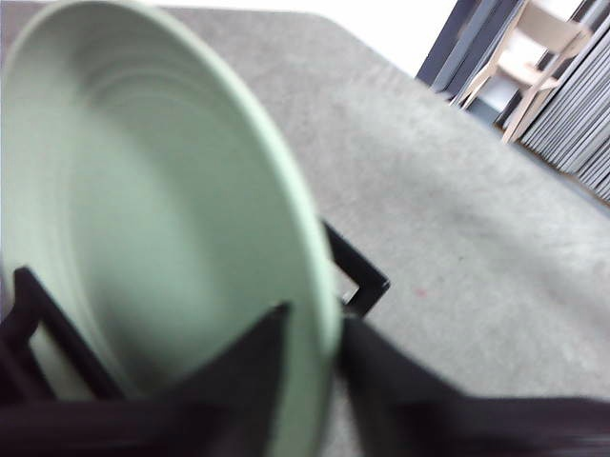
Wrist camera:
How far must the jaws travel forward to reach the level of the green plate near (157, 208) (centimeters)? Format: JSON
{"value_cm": 5.0}
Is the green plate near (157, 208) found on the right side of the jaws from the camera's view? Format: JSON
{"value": false}
